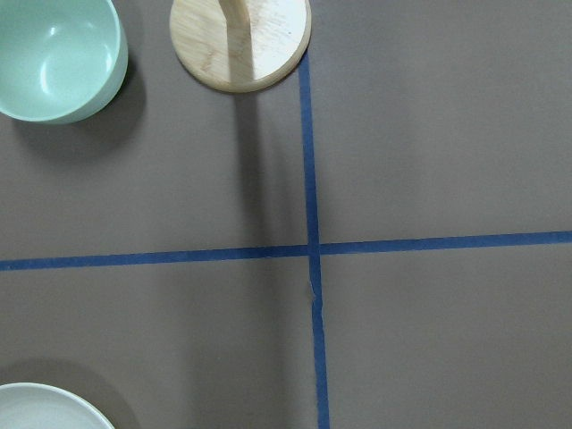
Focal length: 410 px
Operator: How far is pixel [342, 97] from me, looking through this camera (centimetres)? Format: JSON
Robot: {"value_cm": 37.7}
Operator: please estimate depth for pixel [509, 225]
(Unit: centimetres) Format: JSON
Robot: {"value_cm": 35.6}
Operator: Please tell me the depth of pixel [388, 268] as seen from the camera. (Unit: centimetres) Format: JSON
Robot: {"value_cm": 36.1}
Operator: Where along the depth axis is pixel [441, 350], counting from the camera (centimetres)? Format: JSON
Robot: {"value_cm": 35.2}
Operator: Estimate depth: pixel [379, 194]. (Unit: centimetres) Format: JSON
Robot: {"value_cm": 36.7}
Operator: For this image, determine the depth of pixel [369, 256]. (Unit: centimetres) Format: JSON
Robot: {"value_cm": 36.3}
Operator: How far is pixel [53, 101] from where the picture was taken (centimetres)? Format: JSON
Robot: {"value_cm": 38.6}
